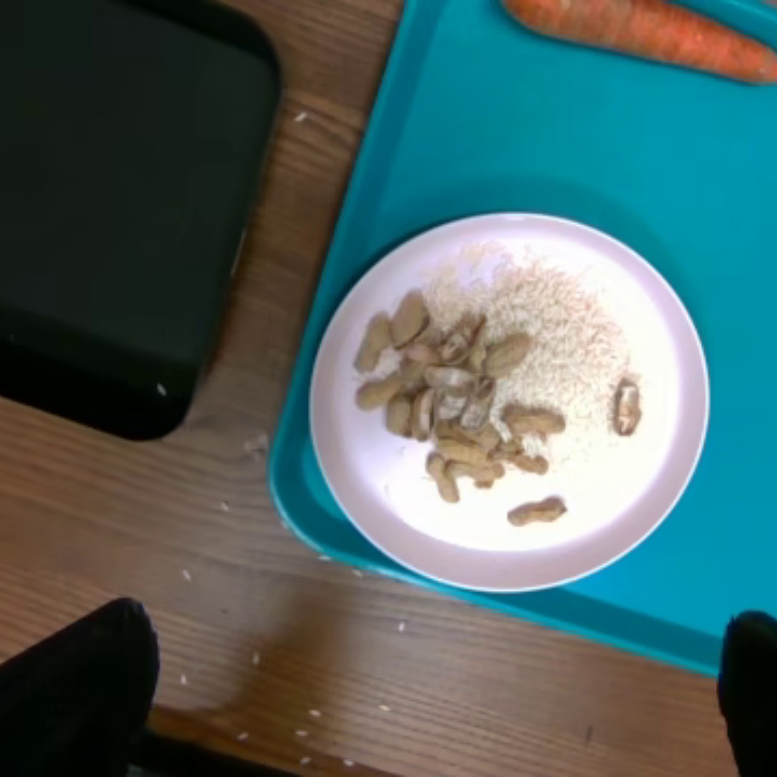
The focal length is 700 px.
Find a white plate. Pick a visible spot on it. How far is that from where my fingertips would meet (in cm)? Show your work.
Where the fingertips would meet: pixel (434, 638), depth ≈ 9.5 cm
White plate: pixel (454, 540), depth ≈ 36.4 cm
Ahead = object depth − fingertip depth = 36.4 − 9.5 = 26.9 cm
Right of the fingertips ≈ 0.8 cm
Down from the fingertips ≈ 4.4 cm
Distance = √(ahead² + right² + down²) = √(26.9² + 0.8² + 4.4²) = 27.3 cm
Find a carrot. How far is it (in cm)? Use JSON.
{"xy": [657, 31], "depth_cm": 28.2}
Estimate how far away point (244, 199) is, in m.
0.320
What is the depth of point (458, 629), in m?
0.387
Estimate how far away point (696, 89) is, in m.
0.307
